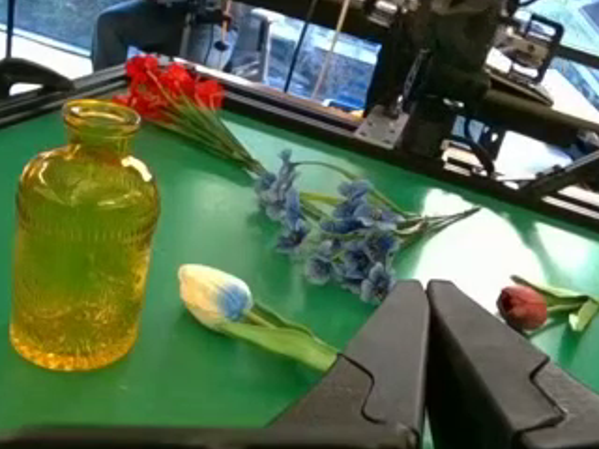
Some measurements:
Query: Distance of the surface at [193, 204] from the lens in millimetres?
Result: 511
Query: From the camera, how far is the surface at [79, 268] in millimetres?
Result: 292
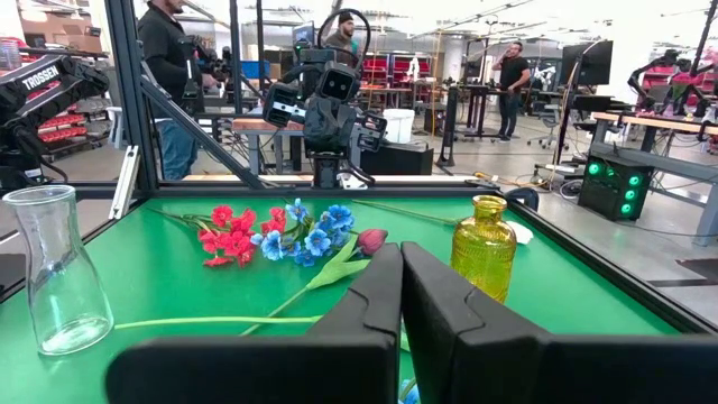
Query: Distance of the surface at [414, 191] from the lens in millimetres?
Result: 772
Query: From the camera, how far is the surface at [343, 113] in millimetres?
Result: 538
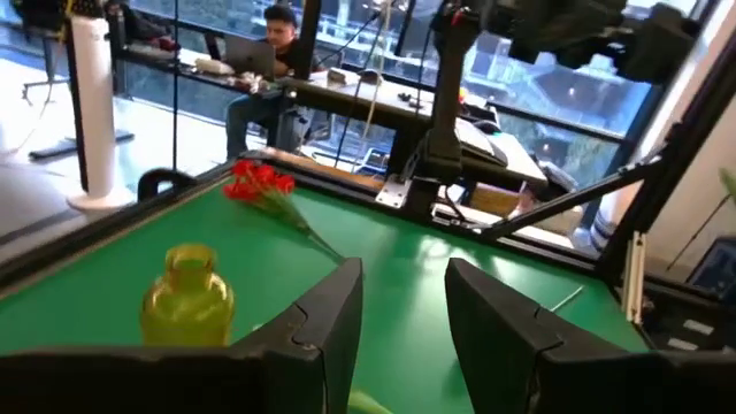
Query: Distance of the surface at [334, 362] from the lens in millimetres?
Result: 67
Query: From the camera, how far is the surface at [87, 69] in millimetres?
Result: 1775
